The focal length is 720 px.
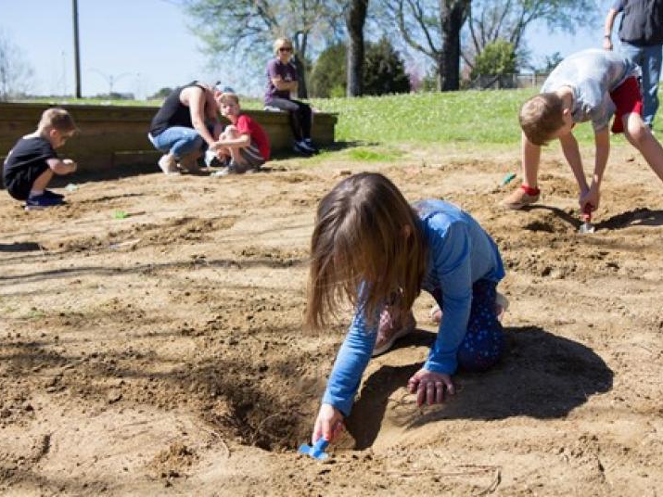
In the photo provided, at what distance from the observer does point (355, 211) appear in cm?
200

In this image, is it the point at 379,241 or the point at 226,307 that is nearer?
the point at 379,241

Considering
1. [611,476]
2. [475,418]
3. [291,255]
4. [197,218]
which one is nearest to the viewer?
[611,476]

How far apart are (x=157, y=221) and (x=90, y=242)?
64 cm

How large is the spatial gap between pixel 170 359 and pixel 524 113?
2.33 m

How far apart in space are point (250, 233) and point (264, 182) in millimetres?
2080

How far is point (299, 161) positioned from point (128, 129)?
197cm

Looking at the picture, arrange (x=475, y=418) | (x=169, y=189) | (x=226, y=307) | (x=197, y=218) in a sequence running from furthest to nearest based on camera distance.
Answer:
(x=169, y=189)
(x=197, y=218)
(x=226, y=307)
(x=475, y=418)

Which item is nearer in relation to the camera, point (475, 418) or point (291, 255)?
point (475, 418)

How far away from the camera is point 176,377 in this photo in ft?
8.47

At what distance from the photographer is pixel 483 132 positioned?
10.1 metres

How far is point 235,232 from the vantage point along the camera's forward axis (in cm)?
461

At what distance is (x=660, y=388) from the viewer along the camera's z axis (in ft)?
7.67

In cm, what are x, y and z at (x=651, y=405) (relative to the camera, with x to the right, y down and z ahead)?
(100, 49, 223)

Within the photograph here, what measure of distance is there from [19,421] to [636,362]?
209 centimetres

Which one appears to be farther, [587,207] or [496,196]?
[496,196]

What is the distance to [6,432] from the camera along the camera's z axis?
86.3 inches

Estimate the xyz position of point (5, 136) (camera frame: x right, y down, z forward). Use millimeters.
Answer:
(-3219, -1102, 7129)

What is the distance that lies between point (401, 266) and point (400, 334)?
2.56 feet

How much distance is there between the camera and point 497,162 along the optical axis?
271 inches

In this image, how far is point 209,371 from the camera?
264cm

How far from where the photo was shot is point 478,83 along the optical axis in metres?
38.2

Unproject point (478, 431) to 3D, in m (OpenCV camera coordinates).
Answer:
(0.44, 0.55, 2.15)
